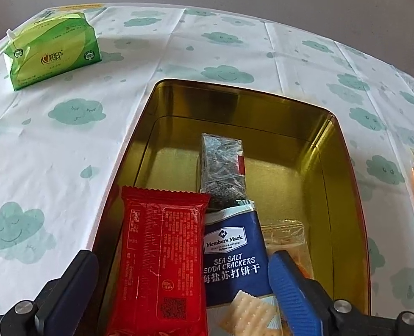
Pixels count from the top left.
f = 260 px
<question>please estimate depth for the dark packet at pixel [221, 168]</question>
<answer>Roughly 20.2 centimetres</answer>
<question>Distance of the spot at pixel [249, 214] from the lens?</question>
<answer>Roughly 17.6 centimetres</answer>
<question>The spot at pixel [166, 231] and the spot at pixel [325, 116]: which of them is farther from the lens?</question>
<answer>The spot at pixel [325, 116]</answer>
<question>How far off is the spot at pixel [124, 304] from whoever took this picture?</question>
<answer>Roughly 12.4 centimetres</answer>
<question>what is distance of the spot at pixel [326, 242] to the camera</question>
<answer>Roughly 20.3 centimetres</answer>
